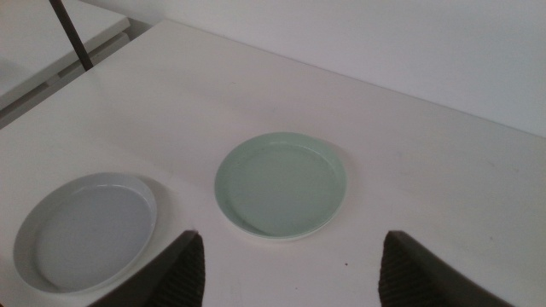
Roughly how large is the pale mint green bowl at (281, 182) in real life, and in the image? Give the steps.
Actual span ≈ 18.3 cm
Edge pixels: (215, 185), (345, 185)
Span in pixels = 345 − 215 = 130 px
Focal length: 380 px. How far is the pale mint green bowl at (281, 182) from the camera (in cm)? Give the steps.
Depth = focal length × actual span ÷ span in pixels = 380 × 18.3 ÷ 130 = 53.5 cm
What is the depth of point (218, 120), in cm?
65.8
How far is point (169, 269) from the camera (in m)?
0.089
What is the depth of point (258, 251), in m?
0.486
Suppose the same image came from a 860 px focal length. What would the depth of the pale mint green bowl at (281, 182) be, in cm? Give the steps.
Depth = focal length × actual span ÷ span in pixels = 860 × 18.3 ÷ 130 = 121.1 cm
